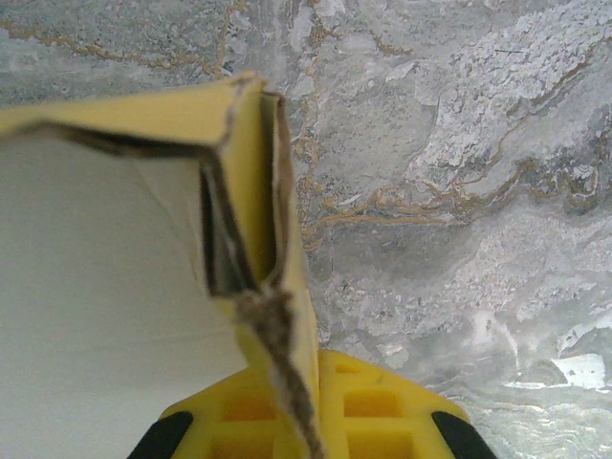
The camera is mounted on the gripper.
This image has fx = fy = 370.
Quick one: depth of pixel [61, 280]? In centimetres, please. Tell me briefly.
The z-distance from the camera to pixel [61, 280] is 13.4 centimetres.
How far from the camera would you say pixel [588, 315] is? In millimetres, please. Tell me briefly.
Pixel [588, 315] is at a depth of 193 millimetres.
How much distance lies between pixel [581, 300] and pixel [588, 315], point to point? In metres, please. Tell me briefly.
Straight-line distance, pixel [581, 300] to pixel [588, 315]: 0.010 metres.
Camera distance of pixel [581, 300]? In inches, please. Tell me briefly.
Measured from the camera, pixel [581, 300] is 7.5 inches away.
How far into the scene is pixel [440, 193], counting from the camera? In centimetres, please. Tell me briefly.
The range from the camera to pixel [440, 193] is 16.9 centimetres.
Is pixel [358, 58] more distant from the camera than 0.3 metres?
No
